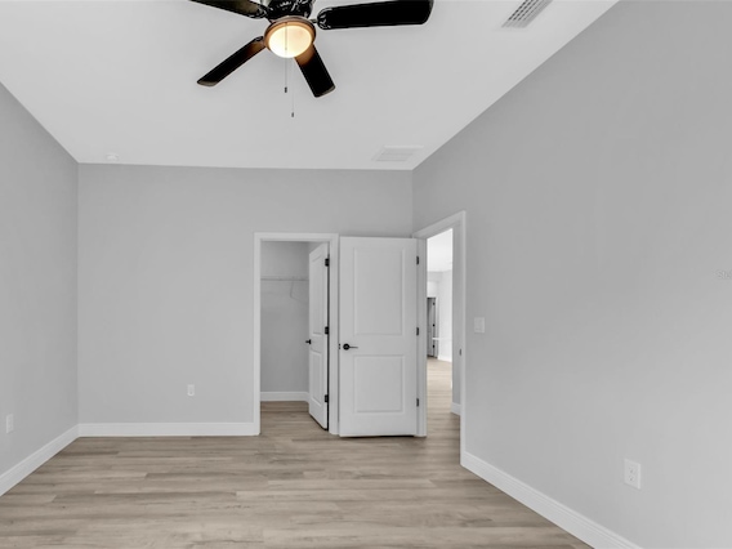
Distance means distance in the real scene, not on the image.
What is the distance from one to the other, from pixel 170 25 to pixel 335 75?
1024mm

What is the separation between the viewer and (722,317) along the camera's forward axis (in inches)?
85.7

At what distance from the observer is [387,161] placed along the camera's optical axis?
213 inches

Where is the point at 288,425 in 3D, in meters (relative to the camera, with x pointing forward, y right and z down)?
(5.83, -0.82, 1.60)

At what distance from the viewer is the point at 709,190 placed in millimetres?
2243

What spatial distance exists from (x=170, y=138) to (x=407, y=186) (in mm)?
2389

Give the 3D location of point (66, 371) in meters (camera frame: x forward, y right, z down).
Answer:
(4.93, -2.70, 0.88)

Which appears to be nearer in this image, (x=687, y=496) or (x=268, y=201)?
(x=687, y=496)

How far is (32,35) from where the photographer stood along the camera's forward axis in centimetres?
291

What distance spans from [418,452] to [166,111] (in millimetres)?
3429

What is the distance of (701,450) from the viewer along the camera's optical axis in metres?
2.26

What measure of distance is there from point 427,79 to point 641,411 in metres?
2.26

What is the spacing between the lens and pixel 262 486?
150 inches

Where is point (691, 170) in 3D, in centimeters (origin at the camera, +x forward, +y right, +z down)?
(232, 134, -43)

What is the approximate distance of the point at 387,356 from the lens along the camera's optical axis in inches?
216

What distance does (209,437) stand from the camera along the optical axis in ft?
17.4

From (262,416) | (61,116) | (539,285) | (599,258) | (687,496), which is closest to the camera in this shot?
(687,496)

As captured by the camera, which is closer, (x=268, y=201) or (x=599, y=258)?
(x=599, y=258)

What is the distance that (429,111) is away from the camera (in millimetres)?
4062

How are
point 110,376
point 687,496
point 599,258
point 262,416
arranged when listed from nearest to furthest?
point 687,496 → point 599,258 → point 110,376 → point 262,416

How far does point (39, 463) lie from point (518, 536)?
11.6 ft

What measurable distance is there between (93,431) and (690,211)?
17.2 ft

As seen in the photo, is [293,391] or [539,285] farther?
[293,391]
